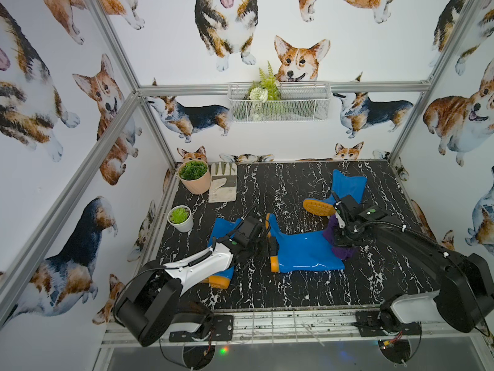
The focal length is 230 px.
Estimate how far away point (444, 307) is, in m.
0.46
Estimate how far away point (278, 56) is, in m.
0.88
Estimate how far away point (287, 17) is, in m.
0.79
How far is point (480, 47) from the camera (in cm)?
75.6
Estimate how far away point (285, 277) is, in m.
0.86
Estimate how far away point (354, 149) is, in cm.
123.3
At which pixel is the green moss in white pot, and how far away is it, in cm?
(178, 216), 91.0 cm
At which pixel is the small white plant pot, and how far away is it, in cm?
(180, 217), 91.5 cm
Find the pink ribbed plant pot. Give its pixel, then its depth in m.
(194, 174), 1.043 m
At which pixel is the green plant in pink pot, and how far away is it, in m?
(191, 170), 1.042 m
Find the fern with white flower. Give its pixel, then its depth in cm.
(264, 95), 82.9 cm
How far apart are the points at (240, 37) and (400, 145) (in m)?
0.90
